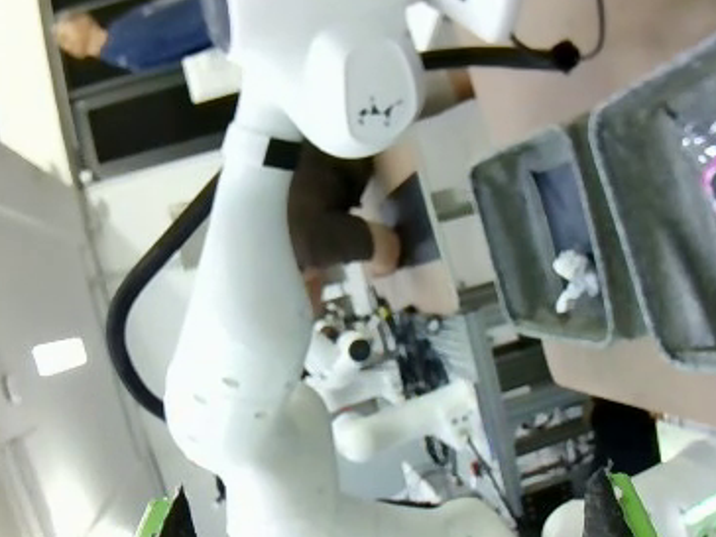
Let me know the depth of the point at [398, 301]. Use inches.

93.8 inches

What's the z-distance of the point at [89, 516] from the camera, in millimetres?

3927 millimetres

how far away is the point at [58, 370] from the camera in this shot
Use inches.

167.0 inches

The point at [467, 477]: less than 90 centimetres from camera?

Nope

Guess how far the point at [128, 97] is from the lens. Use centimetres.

594.8 centimetres

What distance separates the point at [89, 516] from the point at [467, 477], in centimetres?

276.2 centimetres

